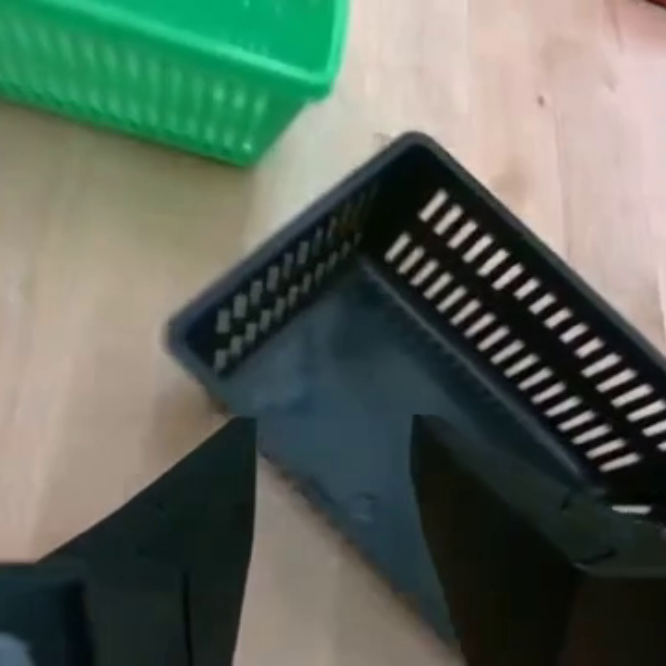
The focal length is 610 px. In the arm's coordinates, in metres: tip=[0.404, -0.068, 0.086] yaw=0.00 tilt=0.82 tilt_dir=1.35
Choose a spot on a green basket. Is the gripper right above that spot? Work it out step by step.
Green basket: at (191, 73)
Where the gripper would land: (243, 511)
Offset right in the image: about -0.029 m
Offset up in the image: about 0.117 m
Image right, in the arm's axes = (cos(yaw), sin(yaw)) = (cos(0.00), sin(0.00)) = (1.000, 0.000)
Image up, in the arm's axes = (-sin(yaw), cos(yaw)) = (0.000, 1.000)
Move = offset right * image right + offset up * image up = -0.029 * (1.000, 0.000) + 0.117 * (0.000, 1.000) = (-0.029, 0.117) m
New position = tip + move = (0.404, -0.068) + (-0.029, 0.117) = (0.375, 0.049) m
Length of the move = sqrt((-0.029)^2 + 0.117^2) = 0.121 m
Lined up (within 0.02 m)? 0.121 >= 0.02, so no
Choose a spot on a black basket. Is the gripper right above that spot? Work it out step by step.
Black basket: at (406, 311)
Where the gripper would land: (243, 511)
Offset right in the image: about 0.058 m
Offset up in the image: about 0.073 m
Image right, in the arm's axes = (cos(yaw), sin(yaw)) = (cos(0.00), sin(0.00)) = (1.000, 0.000)
Image up, in the arm's axes = (-sin(yaw), cos(yaw)) = (0.000, 1.000)
Move = offset right * image right + offset up * image up = 0.058 * (1.000, 0.000) + 0.073 * (0.000, 1.000) = (0.058, 0.073) m
New position = tip + move = (0.404, -0.068) + (0.058, 0.073) = (0.462, 0.005) m
Length of the move = sqrt(0.058^2 + 0.073^2) = 0.093 m
Lined up (within 0.02 m)? 0.093 >= 0.02, so no
